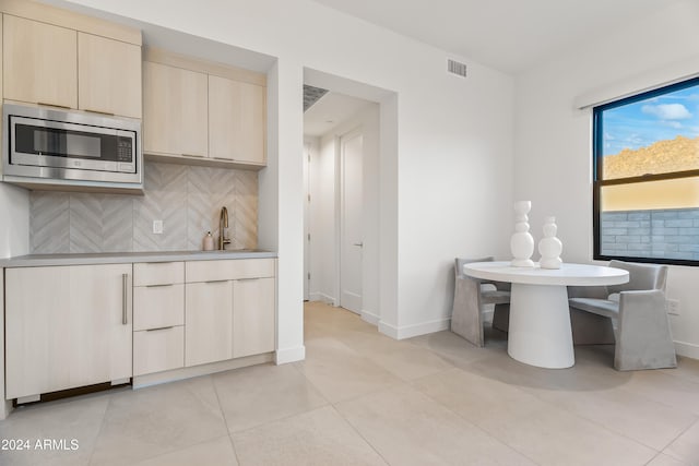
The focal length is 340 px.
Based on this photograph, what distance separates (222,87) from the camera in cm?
283

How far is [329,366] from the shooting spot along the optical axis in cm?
271

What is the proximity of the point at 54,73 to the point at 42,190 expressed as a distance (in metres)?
0.84

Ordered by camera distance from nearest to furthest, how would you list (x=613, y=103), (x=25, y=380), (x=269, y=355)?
1. (x=25, y=380)
2. (x=269, y=355)
3. (x=613, y=103)

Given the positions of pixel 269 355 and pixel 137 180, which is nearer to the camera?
pixel 137 180

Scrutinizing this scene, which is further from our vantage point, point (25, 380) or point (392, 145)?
point (392, 145)

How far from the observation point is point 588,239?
3.55 meters

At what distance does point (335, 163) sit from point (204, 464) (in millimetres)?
4034

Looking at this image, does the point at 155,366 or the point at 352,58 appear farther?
the point at 352,58

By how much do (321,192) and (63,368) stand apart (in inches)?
149

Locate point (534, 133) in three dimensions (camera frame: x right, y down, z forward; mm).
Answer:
(2193, -1178, 4047)

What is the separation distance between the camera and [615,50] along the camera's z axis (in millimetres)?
3336

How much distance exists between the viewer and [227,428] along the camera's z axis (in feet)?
6.07

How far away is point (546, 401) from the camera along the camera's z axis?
2129 millimetres

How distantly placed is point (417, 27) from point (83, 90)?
110 inches

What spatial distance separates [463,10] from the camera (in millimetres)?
3018

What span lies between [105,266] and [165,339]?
0.63 m

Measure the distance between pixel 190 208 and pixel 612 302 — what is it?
3.75 metres

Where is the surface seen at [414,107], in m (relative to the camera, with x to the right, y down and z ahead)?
(0.67, -1.29, 3.50)

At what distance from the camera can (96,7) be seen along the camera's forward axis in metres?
2.16

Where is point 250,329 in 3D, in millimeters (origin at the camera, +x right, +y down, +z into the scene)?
(-770, 749, 2662)

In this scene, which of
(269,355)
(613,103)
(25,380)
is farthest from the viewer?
(613,103)

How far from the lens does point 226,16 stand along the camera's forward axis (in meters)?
2.54
